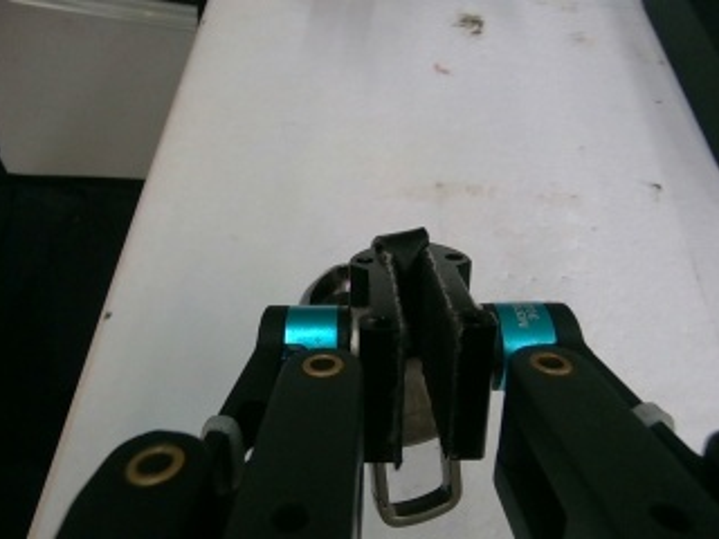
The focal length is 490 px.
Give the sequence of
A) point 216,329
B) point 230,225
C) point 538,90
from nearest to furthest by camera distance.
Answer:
1. point 216,329
2. point 230,225
3. point 538,90

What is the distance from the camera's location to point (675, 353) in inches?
8.21

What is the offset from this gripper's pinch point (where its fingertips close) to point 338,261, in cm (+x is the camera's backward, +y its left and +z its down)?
(-10.3, 1.7, -1.0)

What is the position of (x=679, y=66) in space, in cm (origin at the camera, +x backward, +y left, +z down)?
(-30.7, -20.2, -12.8)

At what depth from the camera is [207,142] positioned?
0.243 meters

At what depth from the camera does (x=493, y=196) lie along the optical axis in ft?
0.799

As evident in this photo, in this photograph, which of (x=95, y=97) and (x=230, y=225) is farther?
(x=95, y=97)

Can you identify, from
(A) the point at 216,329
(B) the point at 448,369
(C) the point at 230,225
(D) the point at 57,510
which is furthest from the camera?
(C) the point at 230,225

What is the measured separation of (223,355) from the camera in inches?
7.41

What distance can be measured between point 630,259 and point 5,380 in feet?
1.213

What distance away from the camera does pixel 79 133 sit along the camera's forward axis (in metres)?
1.155

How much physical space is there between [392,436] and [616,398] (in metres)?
0.037

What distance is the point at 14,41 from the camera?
1.293 meters

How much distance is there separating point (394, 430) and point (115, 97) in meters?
1.380

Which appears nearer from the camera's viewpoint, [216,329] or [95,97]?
[216,329]

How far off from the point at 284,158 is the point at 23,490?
24.8 centimetres

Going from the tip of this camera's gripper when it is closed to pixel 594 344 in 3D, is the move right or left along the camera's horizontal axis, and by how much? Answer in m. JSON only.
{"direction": "right", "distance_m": 0.091}

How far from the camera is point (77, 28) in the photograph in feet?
4.413

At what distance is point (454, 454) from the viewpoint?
0.283 feet

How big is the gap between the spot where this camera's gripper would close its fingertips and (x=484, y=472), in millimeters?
99

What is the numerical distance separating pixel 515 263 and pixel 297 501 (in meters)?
0.194

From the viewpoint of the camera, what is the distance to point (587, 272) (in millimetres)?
225

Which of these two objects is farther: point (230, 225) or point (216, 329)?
point (230, 225)

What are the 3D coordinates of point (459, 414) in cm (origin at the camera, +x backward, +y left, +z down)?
(-8.4, -1.7, 2.5)

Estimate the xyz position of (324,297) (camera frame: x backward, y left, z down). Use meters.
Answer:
(-0.139, 0.010, 0.008)

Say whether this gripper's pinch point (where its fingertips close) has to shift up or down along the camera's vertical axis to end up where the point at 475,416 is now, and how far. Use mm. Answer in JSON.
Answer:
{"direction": "down", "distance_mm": 19}

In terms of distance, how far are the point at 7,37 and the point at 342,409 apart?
168.7cm
